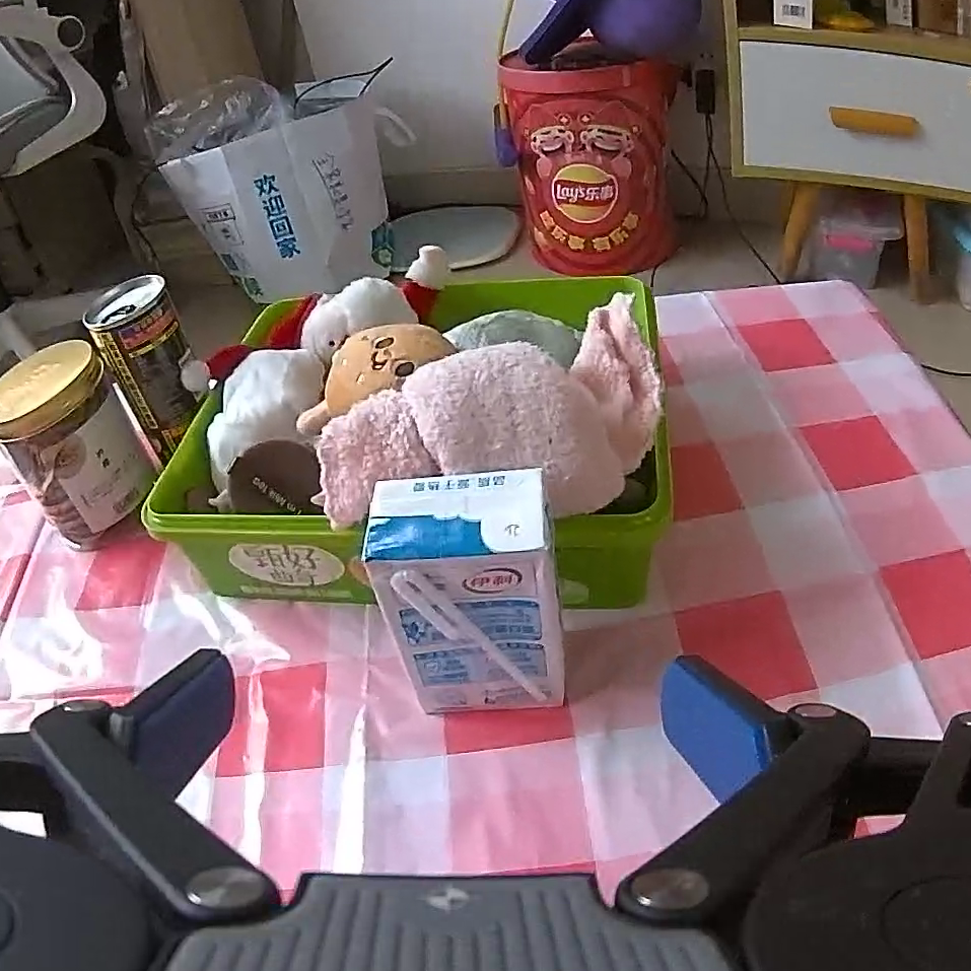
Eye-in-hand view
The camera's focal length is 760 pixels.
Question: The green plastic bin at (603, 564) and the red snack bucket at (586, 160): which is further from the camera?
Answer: The red snack bucket.

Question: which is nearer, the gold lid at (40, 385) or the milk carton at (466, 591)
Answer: The milk carton.

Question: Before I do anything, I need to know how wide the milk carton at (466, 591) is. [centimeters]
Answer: Approx. 6.2 centimeters.

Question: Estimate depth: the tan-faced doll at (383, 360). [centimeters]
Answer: Approx. 32.7 centimeters.

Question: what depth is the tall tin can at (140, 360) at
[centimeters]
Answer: Approx. 39.6 centimeters.

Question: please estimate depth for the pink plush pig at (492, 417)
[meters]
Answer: Approx. 0.275 meters.

